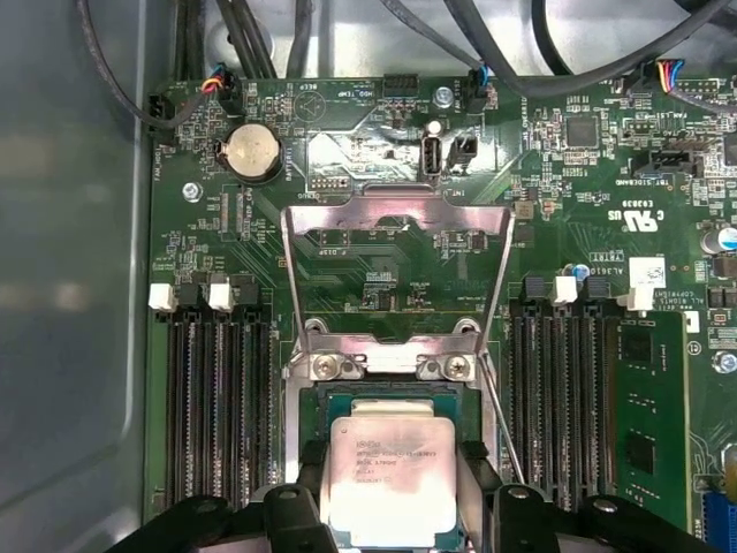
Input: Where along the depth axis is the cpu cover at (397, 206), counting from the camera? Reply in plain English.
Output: The distance between the camera and the cpu cover at (397, 206) comes out to 0.168 metres.
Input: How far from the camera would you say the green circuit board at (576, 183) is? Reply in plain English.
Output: From where the picture was taken, the green circuit board at (576, 183) is about 0.169 metres away.
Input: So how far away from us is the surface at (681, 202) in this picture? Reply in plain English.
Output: The camera depth at the surface at (681, 202) is 0.167 metres.
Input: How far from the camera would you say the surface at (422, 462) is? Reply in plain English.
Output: In this image, the depth of the surface at (422, 462) is roughly 0.156 metres.
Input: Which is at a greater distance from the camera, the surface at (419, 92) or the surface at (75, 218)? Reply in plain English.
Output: Seen from the camera, of the surface at (419, 92) and the surface at (75, 218) the further one is the surface at (419, 92).
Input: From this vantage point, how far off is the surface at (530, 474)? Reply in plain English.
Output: The surface at (530, 474) has a depth from the camera of 0.161 metres.
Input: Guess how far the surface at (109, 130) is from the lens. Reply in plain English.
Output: The surface at (109, 130) appears at a camera distance of 0.151 metres.
